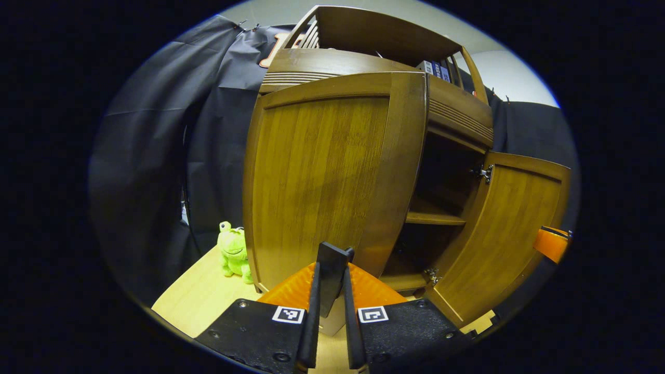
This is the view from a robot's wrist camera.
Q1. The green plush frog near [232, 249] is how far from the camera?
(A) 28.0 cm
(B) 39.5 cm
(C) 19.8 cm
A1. B

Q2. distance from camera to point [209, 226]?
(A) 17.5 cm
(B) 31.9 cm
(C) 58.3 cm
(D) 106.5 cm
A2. C

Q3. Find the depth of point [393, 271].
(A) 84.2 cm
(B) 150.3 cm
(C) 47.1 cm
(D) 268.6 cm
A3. C

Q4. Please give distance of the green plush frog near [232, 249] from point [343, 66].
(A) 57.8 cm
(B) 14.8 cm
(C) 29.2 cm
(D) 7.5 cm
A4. A

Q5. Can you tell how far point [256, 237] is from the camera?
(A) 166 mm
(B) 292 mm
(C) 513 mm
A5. B

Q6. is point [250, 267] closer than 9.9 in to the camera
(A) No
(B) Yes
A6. A

